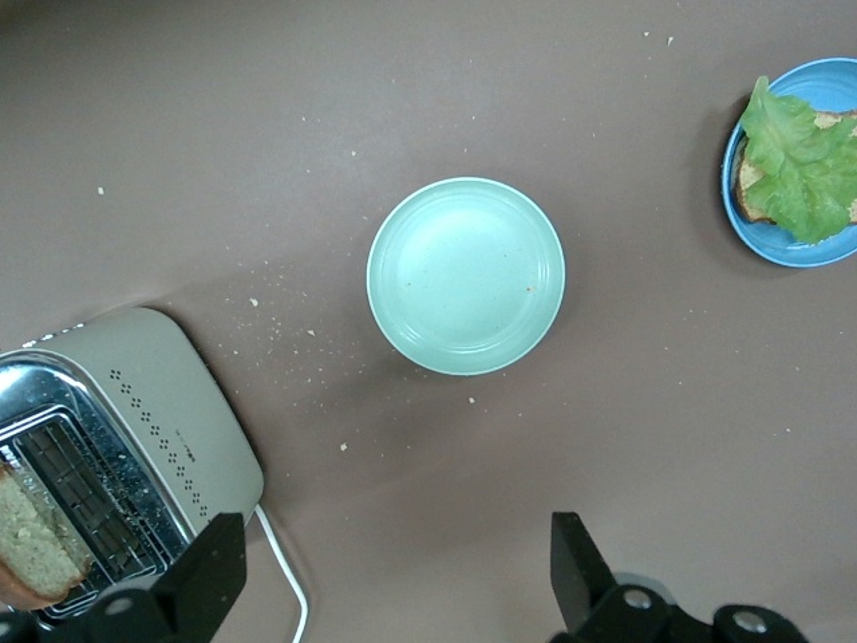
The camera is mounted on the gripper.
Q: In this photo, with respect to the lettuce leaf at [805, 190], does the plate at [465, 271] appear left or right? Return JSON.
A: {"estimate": "left"}
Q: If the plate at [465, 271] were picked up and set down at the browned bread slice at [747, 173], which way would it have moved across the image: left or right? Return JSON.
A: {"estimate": "right"}
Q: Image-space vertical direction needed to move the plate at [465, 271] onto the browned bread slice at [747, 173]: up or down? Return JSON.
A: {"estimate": "up"}
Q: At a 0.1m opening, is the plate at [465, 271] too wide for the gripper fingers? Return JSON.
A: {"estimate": true}
